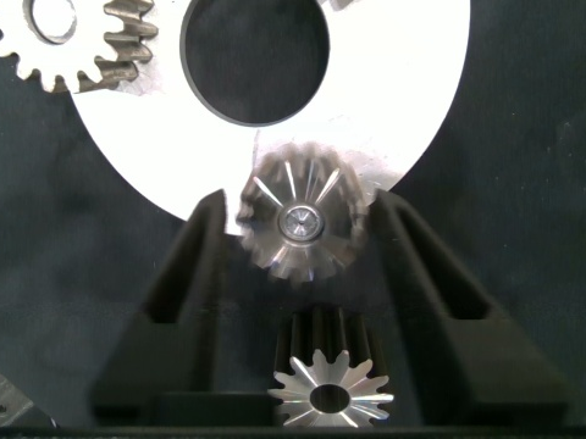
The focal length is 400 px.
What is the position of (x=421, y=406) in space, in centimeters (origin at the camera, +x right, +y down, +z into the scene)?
(2.7, 3.9, 8.4)

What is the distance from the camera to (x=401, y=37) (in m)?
0.129

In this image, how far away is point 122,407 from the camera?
0.196 feet

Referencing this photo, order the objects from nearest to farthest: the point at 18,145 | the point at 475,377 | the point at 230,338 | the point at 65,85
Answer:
the point at 475,377 < the point at 65,85 < the point at 18,145 < the point at 230,338

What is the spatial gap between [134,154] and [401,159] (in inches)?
3.85

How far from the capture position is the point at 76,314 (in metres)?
0.183

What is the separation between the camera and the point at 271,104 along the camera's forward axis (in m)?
0.142

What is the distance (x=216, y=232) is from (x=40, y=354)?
158 millimetres

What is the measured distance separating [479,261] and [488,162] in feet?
0.133

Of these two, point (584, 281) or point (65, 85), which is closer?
point (65, 85)

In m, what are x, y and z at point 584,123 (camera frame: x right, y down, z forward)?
(0.099, -0.033, 0.143)

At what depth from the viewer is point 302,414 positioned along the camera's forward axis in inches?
6.25

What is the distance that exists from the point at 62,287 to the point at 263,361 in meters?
0.101

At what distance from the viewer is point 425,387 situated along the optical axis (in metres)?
0.082

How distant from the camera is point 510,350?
72mm

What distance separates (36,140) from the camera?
151mm

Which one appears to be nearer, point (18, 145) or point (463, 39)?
point (463, 39)

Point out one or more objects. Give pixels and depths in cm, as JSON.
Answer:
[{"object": "peg", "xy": [299, 220], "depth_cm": 11.7}, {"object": "white disc", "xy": [403, 110], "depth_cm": 13.7}, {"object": "larger gear", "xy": [331, 393], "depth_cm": 15.8}]
